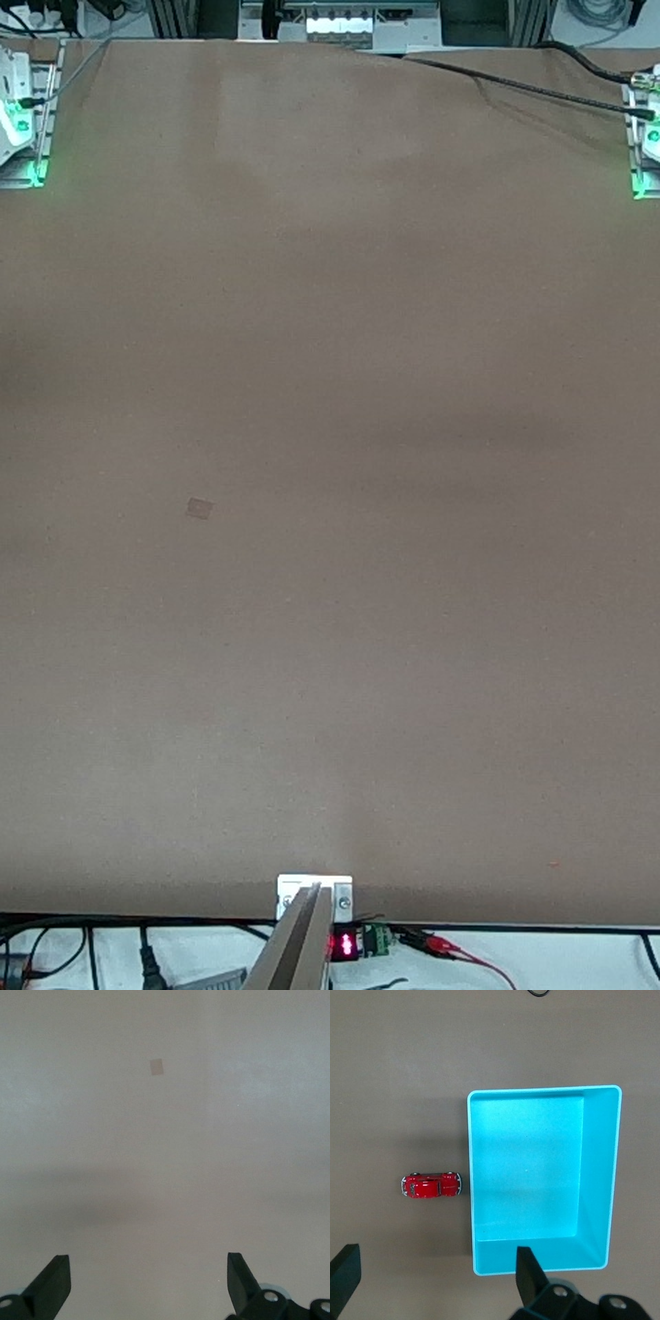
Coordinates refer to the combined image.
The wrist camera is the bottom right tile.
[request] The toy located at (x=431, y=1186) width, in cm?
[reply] Best guess: 4.6 centimetres.
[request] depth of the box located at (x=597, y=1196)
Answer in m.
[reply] Roughly 0.481 metres.
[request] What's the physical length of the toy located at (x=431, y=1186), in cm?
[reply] That's around 11.7 centimetres.
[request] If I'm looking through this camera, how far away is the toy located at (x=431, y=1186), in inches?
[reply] Looks like 19.5 inches.
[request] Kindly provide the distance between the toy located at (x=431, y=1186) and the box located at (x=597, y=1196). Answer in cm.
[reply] Close to 30.5 centimetres.
